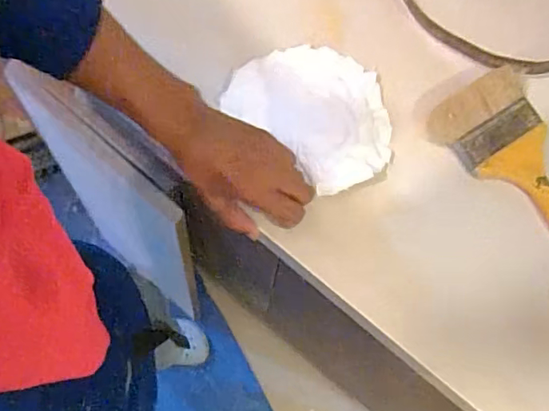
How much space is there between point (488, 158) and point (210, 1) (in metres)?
0.366

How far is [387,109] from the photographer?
0.620 metres

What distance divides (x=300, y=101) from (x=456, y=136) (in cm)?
17.3

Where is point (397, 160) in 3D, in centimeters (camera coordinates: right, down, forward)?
(13.6, -4.7, 60.0)

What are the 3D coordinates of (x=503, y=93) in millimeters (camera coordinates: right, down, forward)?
(249, -118, 605)

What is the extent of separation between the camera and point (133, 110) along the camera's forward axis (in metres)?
0.476

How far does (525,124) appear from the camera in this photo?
59.7 centimetres

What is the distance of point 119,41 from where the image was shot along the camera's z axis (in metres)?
0.466

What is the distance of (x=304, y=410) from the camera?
4.261 ft

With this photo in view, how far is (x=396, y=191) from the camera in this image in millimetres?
589

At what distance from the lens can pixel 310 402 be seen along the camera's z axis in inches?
51.26

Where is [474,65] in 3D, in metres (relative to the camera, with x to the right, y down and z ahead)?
(0.224, -0.153, 0.627)

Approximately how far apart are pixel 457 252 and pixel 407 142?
13.3 centimetres

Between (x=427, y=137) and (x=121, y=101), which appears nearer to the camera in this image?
(x=121, y=101)

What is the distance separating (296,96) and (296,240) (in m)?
0.158

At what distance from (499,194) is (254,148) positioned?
0.274 metres

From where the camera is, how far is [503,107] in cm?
60.2

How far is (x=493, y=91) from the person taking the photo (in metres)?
0.606
